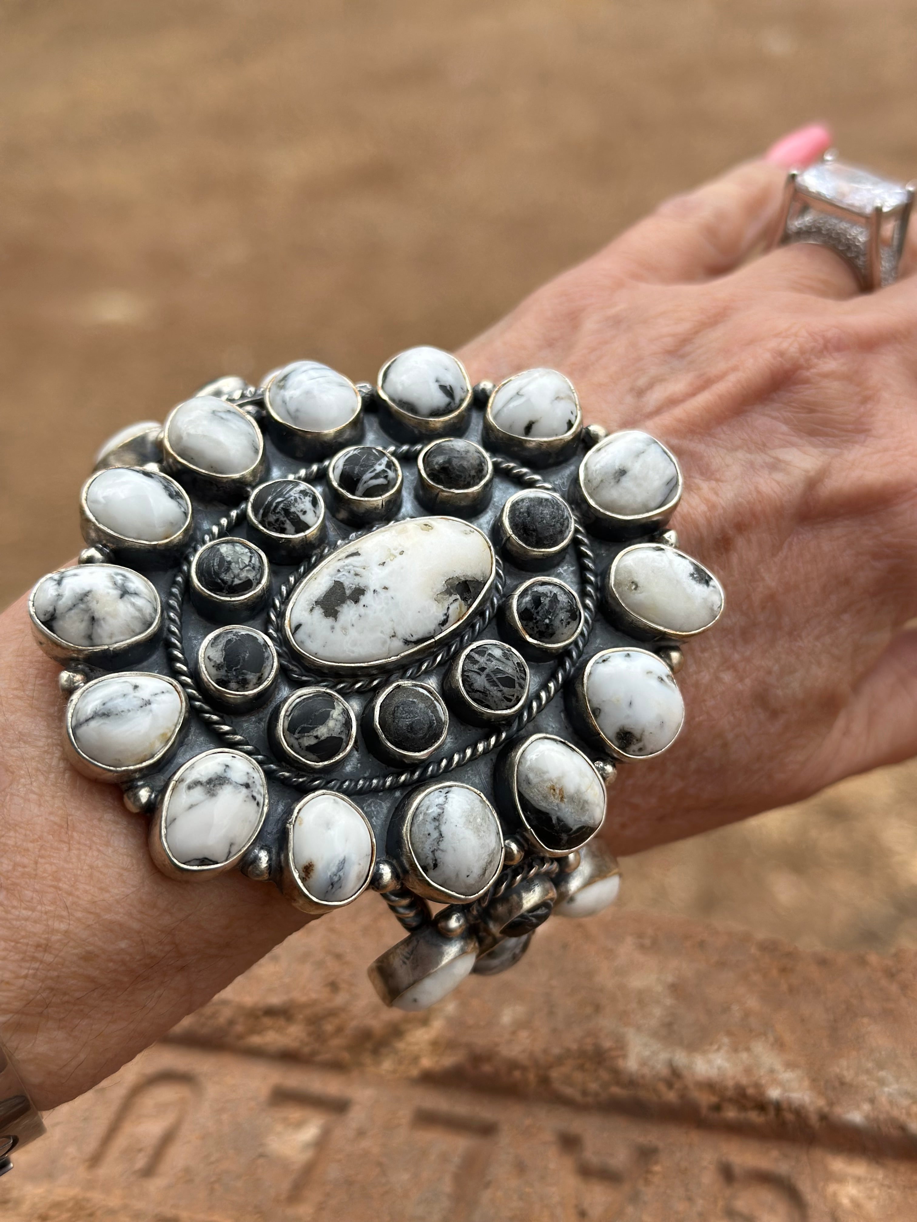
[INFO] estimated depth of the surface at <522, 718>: 0.173 m.
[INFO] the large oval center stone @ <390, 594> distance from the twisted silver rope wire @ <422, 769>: 0.021 m.
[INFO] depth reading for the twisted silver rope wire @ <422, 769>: 0.170 m.
